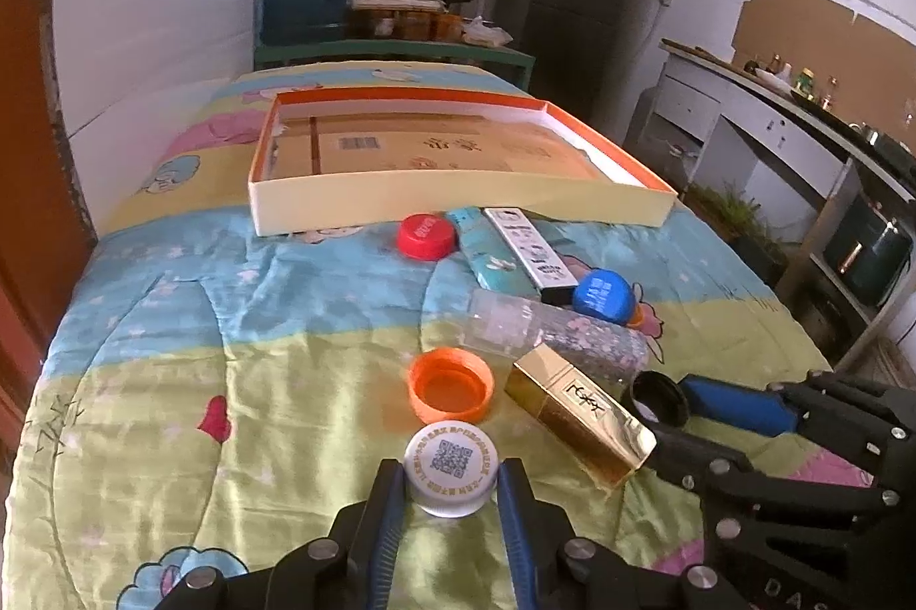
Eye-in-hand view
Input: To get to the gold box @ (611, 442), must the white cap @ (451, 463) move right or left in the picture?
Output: Right.
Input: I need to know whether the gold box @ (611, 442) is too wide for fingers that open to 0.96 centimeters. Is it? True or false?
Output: True.
